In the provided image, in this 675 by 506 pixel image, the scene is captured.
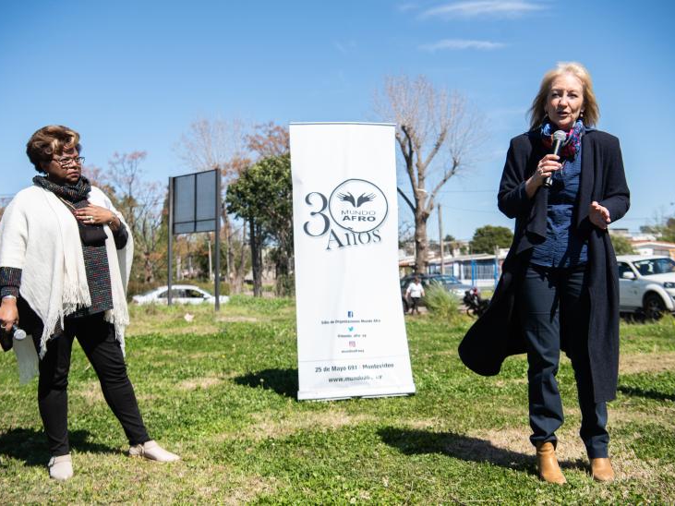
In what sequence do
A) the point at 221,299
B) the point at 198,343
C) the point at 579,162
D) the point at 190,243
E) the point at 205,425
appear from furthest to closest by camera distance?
the point at 190,243
the point at 221,299
the point at 198,343
the point at 205,425
the point at 579,162

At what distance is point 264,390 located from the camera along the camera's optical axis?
6.03m

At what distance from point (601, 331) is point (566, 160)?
2.89ft

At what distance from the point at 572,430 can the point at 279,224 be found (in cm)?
3044

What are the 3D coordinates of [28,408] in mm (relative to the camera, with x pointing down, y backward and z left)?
(1319, -5541, 2623)

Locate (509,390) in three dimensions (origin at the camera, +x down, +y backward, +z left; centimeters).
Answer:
(122, -578, -152)

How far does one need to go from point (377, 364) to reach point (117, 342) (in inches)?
102

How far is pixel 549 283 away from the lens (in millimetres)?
3309

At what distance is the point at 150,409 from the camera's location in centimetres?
533

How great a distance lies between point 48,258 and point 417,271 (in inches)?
1178

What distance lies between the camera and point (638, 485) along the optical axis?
3151mm

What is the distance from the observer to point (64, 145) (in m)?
3.67

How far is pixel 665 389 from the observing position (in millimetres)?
5658

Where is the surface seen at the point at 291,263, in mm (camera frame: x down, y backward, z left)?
(540, -33196, 2349)

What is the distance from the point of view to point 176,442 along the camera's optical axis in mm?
4277

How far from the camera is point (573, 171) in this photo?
330 cm

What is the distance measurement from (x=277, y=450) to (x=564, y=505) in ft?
5.78

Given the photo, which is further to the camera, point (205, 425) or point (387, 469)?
point (205, 425)

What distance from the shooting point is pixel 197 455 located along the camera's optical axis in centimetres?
394

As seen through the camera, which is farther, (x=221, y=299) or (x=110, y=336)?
(x=221, y=299)

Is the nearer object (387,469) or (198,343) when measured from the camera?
(387,469)

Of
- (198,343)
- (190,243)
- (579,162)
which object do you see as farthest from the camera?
(190,243)

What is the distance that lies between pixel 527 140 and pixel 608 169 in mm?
432
